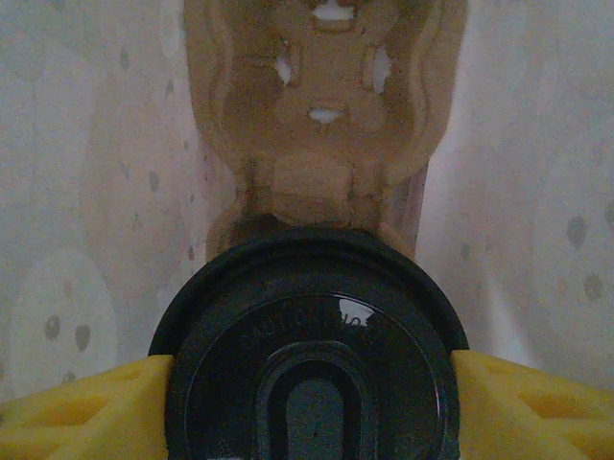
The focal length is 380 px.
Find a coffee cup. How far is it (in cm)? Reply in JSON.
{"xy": [307, 327], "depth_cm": 7.8}
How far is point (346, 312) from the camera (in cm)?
7.8
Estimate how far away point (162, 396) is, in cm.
8.0
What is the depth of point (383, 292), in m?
0.080
